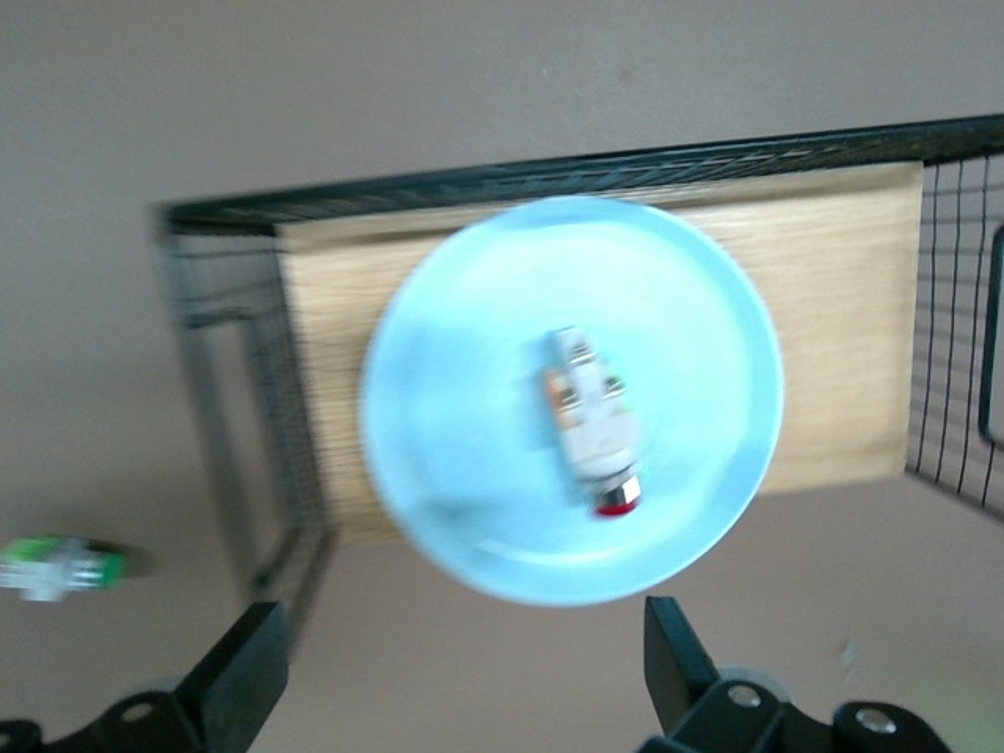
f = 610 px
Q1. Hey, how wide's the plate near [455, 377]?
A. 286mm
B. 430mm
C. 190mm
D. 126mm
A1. C

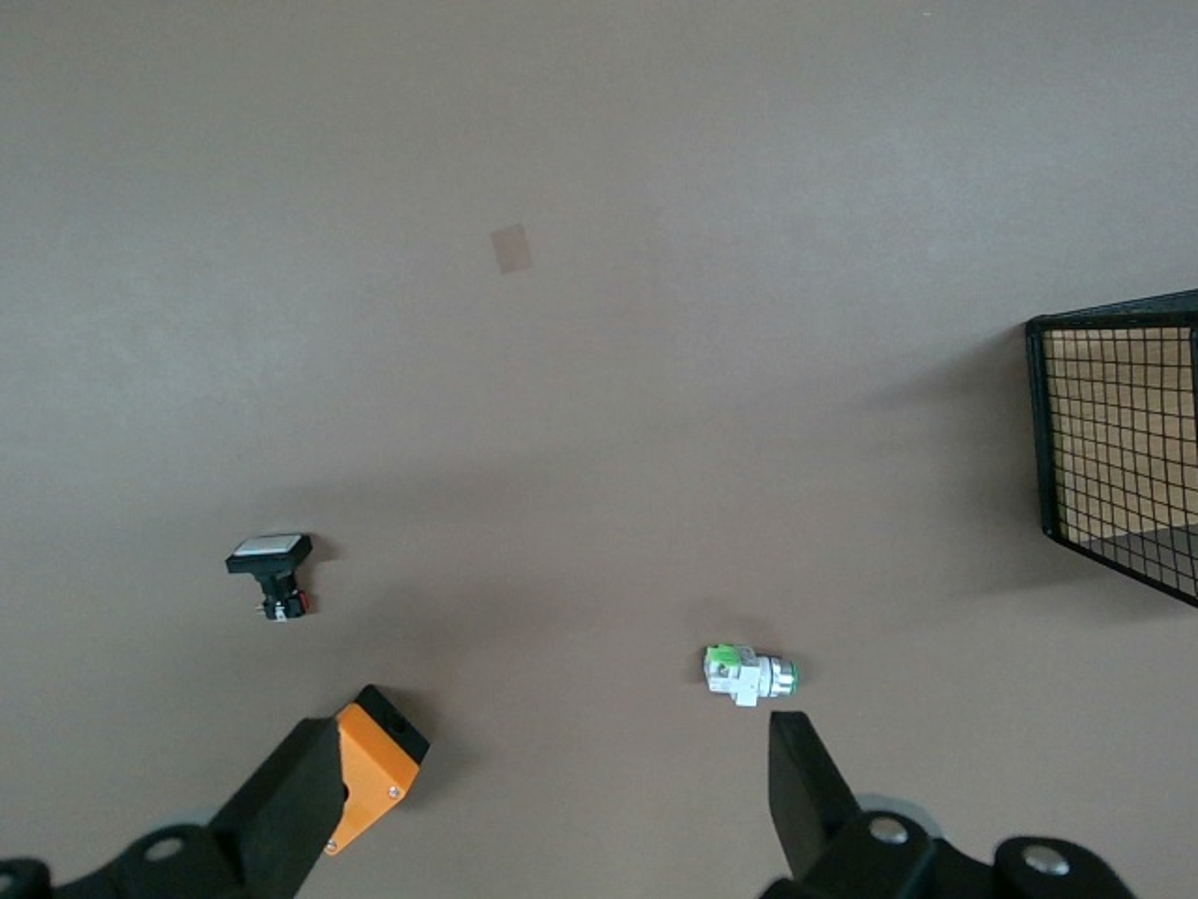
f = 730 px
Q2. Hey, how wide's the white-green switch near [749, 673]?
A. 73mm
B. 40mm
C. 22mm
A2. B

